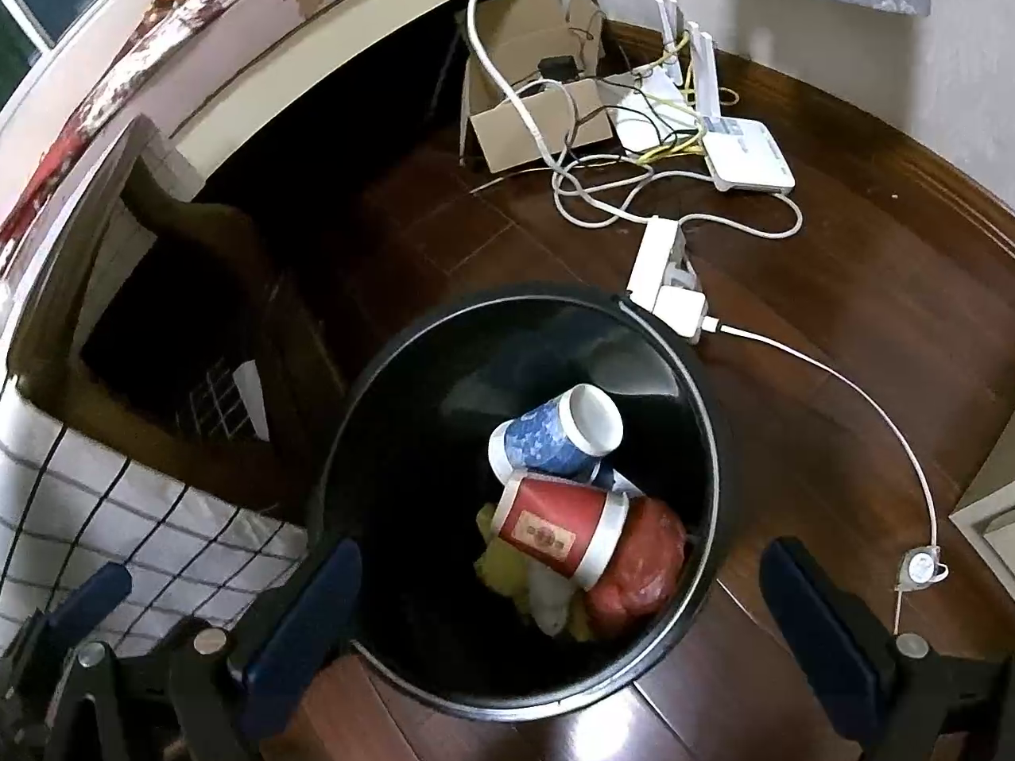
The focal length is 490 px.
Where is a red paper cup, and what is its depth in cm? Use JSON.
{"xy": [568, 525], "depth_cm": 30.9}
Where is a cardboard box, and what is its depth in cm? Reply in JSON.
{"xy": [524, 27], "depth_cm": 70.2}
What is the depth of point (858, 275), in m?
0.486
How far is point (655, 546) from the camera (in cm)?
31.5
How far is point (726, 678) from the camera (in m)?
0.367
